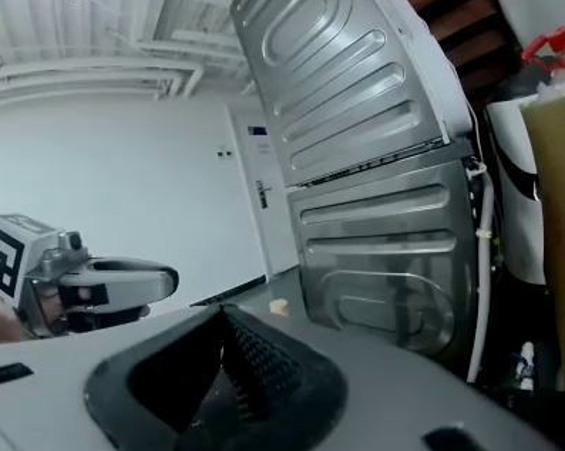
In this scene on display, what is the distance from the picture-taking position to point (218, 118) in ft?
6.86

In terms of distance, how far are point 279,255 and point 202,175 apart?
1.24 metres

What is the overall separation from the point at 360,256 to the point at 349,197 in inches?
6.42

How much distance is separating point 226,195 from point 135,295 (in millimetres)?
2039

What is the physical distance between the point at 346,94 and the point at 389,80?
4.34 inches

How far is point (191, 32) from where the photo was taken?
3.771 ft

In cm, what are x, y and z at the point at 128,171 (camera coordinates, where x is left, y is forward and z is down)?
(131.2, 150.0, -44.7)

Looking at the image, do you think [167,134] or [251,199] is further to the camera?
[251,199]

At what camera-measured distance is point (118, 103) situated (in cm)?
141.0

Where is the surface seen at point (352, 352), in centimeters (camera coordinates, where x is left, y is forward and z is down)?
(-2.8, 8.0, 4.8)

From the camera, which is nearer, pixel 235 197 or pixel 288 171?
pixel 288 171

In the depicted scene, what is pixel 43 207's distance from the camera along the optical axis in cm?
103.9

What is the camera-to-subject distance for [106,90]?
4.102 ft

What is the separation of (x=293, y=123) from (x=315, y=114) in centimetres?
8.1

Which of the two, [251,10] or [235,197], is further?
[235,197]

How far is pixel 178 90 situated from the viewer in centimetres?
173.8

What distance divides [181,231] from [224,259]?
514 mm

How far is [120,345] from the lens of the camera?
0.189 feet

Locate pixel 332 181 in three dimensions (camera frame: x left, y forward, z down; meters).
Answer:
(-0.139, 0.595, -0.118)

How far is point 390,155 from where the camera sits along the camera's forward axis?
1.540 ft

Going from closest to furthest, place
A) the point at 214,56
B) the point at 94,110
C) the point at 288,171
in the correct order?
the point at 288,171 → the point at 94,110 → the point at 214,56

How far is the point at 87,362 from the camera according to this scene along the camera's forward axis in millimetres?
43

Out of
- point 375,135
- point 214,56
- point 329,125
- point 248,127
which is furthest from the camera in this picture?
point 248,127
